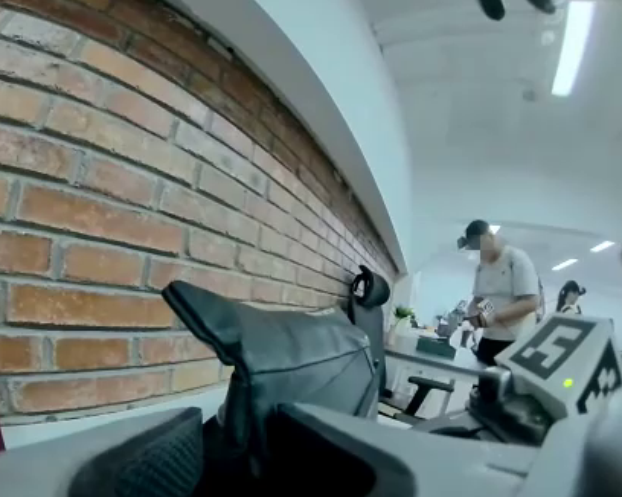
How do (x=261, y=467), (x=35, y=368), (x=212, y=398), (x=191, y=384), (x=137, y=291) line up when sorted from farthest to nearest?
1. (x=212, y=398)
2. (x=191, y=384)
3. (x=137, y=291)
4. (x=35, y=368)
5. (x=261, y=467)

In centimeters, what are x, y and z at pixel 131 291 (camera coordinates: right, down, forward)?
(-24.1, 5.1, 24.7)

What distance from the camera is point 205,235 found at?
0.370 metres

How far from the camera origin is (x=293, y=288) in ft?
2.109

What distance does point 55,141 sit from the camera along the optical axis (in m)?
0.162

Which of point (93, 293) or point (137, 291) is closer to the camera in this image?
point (93, 293)

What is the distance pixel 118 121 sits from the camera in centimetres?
23.5

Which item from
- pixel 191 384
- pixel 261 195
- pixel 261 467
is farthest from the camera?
pixel 261 195

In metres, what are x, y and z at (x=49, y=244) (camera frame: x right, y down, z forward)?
(-0.284, -0.023, 0.156)

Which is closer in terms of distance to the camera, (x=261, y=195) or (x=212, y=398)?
(x=212, y=398)

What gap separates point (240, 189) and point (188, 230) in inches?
6.08

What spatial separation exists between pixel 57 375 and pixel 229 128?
50.6 centimetres

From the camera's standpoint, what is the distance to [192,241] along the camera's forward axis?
0.347 meters

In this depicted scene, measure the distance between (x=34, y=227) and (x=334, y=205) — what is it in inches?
34.03

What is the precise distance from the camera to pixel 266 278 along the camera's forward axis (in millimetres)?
530

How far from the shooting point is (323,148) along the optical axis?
768 millimetres

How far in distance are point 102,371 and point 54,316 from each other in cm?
10.3

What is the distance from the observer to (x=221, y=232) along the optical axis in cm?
40.7

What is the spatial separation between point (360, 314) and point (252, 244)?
0.600 meters

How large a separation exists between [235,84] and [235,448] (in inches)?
23.13

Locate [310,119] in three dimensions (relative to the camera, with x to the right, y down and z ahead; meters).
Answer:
(0.011, -0.344, 0.612)

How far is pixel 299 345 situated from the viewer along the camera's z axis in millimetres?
135

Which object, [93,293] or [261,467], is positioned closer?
[261,467]
